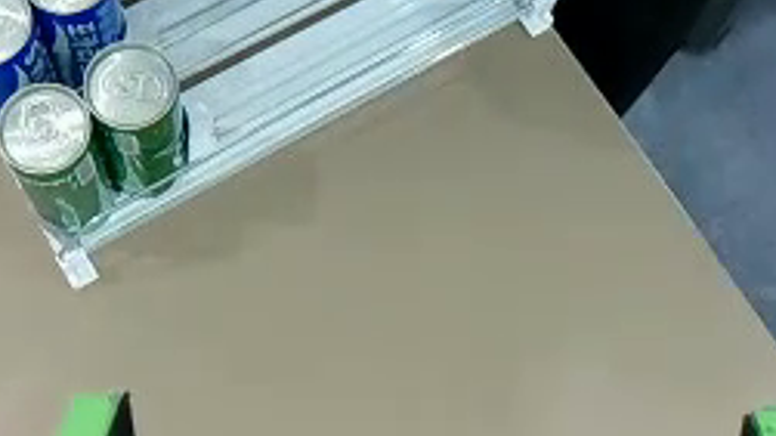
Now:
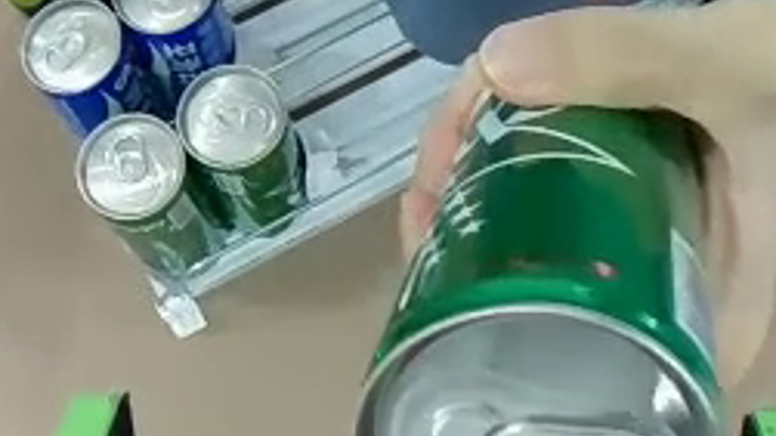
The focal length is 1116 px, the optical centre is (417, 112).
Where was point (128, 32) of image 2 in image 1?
[37, 13]
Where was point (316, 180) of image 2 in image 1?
[196, 145]
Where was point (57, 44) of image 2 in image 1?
out of view
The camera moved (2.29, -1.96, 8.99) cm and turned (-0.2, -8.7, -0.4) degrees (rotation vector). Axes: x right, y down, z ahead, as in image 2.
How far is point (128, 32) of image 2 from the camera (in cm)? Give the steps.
Match in image 1: (37, 13)
Lens distortion: too large to triangulate
Estimated depth ≈ 54.2 cm
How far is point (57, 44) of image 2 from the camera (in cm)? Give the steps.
Match in image 1: out of view, so can't triangulate
Estimated depth ≈ 52.7 cm
